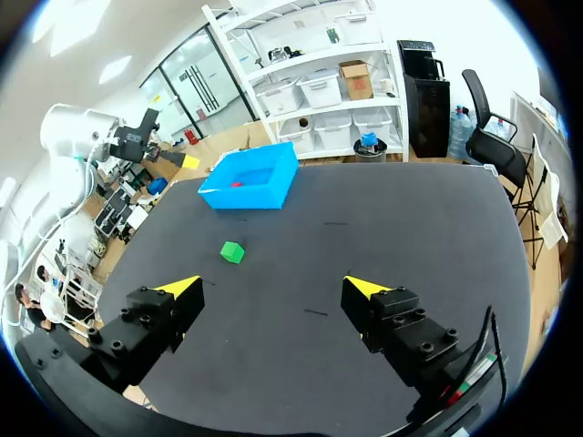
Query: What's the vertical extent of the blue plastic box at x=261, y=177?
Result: About 0.074 meters
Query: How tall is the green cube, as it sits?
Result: About 0.028 meters
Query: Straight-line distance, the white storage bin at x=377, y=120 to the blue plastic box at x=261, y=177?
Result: About 1.288 meters
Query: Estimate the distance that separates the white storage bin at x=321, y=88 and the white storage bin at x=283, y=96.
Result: About 0.299 meters
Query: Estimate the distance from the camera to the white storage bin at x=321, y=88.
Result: About 1.091 meters
